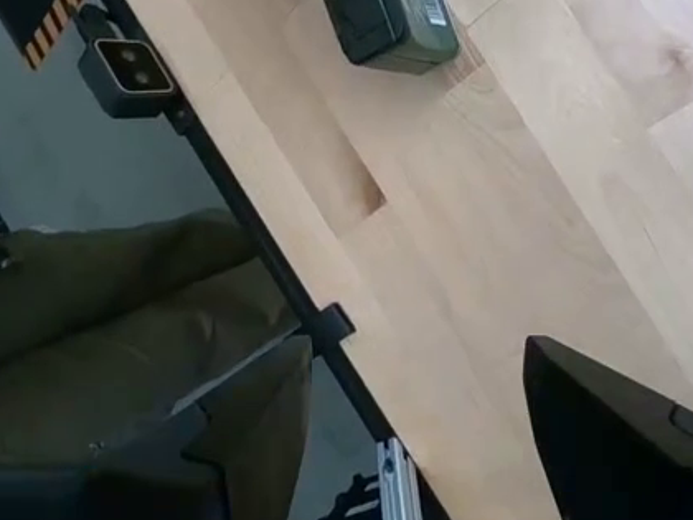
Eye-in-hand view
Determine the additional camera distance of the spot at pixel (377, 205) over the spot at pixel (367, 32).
112 mm
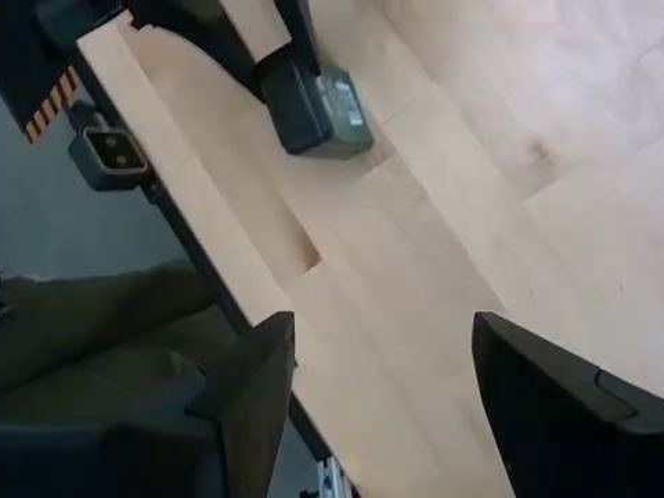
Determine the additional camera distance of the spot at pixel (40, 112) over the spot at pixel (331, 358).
1174 mm
